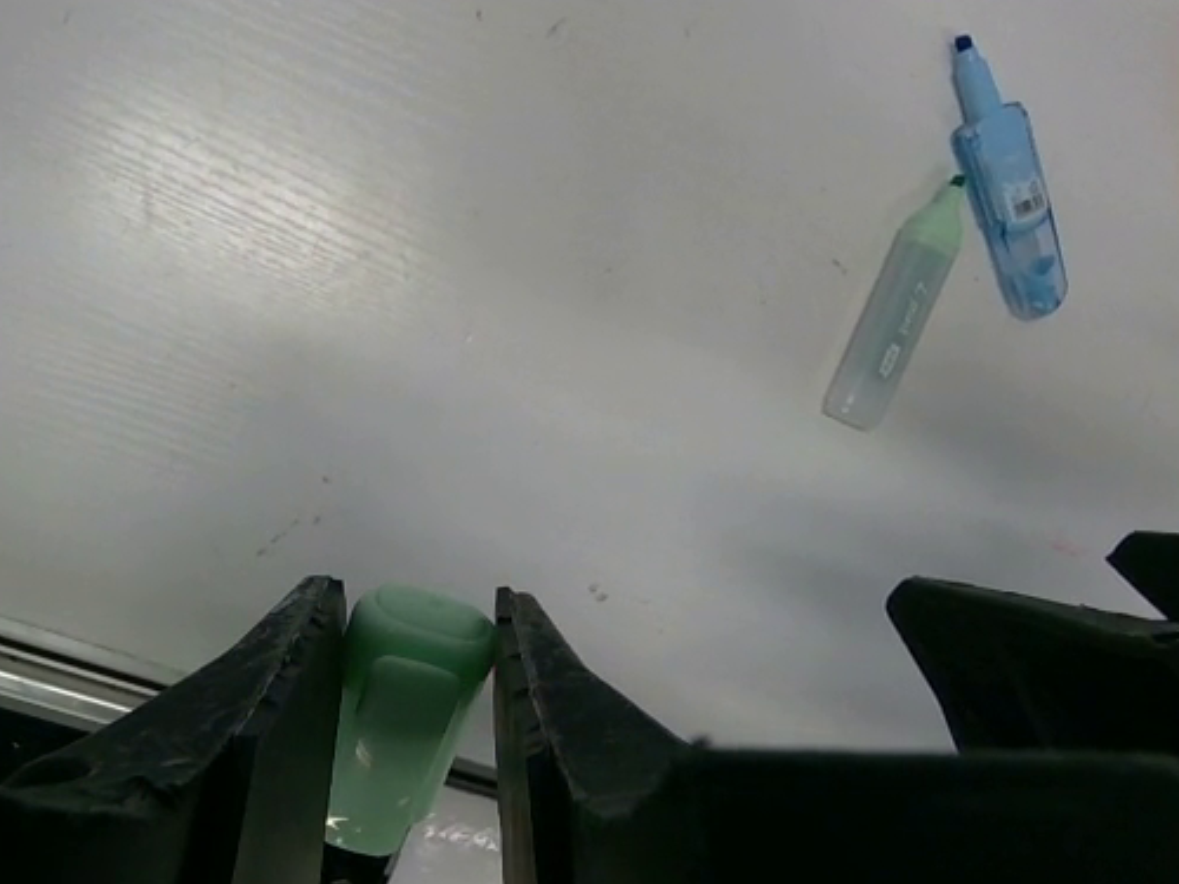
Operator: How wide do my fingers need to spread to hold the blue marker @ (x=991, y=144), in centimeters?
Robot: About 2.7 centimeters.
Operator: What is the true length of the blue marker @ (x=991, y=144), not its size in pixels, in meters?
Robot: About 0.112 meters.
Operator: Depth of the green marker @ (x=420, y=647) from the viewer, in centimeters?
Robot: About 13.4 centimeters.
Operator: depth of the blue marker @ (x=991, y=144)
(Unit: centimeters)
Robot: About 35.2 centimeters.
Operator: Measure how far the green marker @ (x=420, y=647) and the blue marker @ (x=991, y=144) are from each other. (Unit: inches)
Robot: About 13.5 inches.
